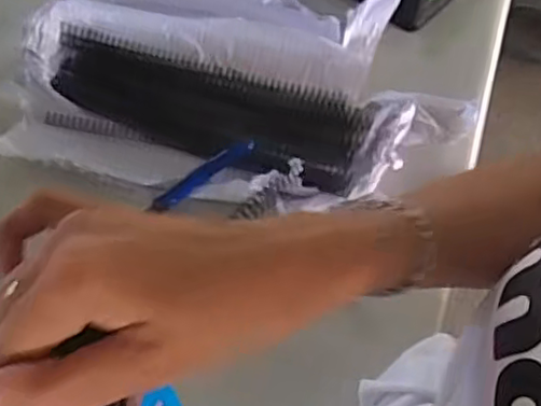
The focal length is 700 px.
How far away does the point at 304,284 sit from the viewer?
0.841 ft

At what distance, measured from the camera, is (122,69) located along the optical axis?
0.633m

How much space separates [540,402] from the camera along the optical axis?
0.816 ft

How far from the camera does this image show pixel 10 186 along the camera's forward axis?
570mm

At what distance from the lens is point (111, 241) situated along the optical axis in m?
0.232

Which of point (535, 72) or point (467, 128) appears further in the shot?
point (535, 72)

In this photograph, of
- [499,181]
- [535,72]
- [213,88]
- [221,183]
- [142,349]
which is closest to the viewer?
[142,349]

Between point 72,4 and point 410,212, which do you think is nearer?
point 410,212

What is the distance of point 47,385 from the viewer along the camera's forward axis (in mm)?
226

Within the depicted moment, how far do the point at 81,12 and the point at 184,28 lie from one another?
9.5 cm

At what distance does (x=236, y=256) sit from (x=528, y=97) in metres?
1.443

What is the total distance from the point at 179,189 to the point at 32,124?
0.148m

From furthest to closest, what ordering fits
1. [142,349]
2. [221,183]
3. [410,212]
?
[221,183]
[410,212]
[142,349]

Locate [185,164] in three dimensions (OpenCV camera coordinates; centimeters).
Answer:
(-7.1, -3.2, 59.0)

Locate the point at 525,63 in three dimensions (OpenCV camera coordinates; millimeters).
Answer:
(577, -316, 1616)

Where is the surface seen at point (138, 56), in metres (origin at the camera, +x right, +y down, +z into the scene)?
(-0.121, -0.133, 0.648)

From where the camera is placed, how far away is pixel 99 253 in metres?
0.228

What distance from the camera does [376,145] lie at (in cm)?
57.9

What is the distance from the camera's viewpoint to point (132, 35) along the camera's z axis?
0.654 metres

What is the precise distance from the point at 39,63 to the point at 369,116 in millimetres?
291

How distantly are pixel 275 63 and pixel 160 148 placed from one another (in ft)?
0.447

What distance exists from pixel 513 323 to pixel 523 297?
1.1 centimetres

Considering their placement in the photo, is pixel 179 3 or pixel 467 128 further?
pixel 179 3
